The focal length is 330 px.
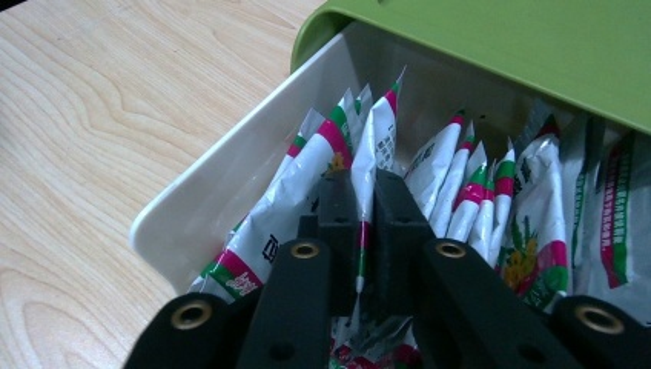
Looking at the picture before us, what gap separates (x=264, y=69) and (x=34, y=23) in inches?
8.87

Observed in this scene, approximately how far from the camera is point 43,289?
0.586ft

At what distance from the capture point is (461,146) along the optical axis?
0.104 metres

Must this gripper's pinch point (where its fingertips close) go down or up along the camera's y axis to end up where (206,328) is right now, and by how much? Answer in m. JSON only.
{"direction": "down", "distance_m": 0.017}

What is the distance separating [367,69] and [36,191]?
0.222 m

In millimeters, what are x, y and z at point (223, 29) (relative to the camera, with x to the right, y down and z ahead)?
(-94, -142, 307)

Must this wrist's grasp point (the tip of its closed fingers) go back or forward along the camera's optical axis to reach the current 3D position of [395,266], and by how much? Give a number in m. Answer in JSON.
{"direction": "back", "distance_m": 0.039}

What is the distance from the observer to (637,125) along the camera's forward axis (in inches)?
3.15

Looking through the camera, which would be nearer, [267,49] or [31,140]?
[31,140]

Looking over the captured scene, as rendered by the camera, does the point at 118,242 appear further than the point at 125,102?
No

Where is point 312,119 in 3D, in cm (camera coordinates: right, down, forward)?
(-0.4, -2.1, 11.1)

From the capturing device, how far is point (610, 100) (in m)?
0.086

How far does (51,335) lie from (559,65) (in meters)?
0.245

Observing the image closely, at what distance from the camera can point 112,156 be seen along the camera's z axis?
0.228 m

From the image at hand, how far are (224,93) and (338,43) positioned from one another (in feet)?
0.561

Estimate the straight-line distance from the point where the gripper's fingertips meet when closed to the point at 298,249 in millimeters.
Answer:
46

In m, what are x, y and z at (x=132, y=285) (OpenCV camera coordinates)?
(-0.105, 0.055, 0.181)

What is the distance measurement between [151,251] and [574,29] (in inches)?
5.81

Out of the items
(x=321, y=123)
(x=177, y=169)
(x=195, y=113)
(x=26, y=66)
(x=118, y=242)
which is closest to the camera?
(x=321, y=123)

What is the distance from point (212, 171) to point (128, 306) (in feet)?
0.422

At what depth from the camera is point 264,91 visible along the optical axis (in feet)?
0.868

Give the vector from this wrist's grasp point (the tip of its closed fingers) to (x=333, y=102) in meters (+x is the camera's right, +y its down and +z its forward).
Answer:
(-0.005, -0.037, 0.012)

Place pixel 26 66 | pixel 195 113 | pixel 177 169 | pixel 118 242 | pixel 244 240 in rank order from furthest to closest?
pixel 26 66
pixel 195 113
pixel 177 169
pixel 118 242
pixel 244 240

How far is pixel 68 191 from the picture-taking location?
0.212 meters

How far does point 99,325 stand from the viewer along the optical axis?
170mm

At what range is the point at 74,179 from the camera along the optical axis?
217mm

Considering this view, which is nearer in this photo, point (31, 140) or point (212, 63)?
point (31, 140)
